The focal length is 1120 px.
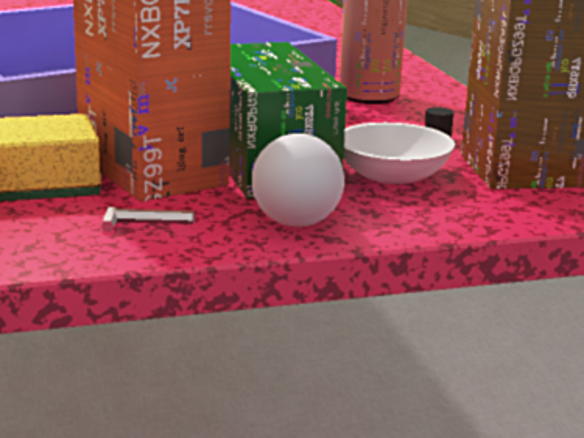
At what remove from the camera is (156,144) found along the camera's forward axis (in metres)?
0.716

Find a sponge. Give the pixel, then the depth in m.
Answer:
(36, 156), 0.711 m

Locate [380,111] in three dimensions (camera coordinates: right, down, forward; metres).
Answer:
(0.074, -0.089, 0.934)

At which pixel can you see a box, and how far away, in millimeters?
(542, 27), 728 millimeters

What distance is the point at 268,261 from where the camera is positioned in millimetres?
645

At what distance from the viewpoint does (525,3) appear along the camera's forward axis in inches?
28.38

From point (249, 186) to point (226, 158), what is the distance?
3.0 centimetres

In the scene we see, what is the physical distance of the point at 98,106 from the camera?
754mm

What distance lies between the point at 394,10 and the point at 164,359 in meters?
1.443

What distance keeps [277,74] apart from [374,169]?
0.298 feet

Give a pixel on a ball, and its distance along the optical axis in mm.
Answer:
(298, 180), 660 mm

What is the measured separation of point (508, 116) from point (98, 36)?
10.83 inches

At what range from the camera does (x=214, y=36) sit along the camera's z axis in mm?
713

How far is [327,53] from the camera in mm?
914

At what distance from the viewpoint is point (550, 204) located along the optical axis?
74.4 cm

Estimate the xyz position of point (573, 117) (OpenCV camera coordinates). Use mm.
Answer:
(188, -68, 755)

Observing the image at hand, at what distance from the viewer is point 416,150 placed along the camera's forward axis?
807mm
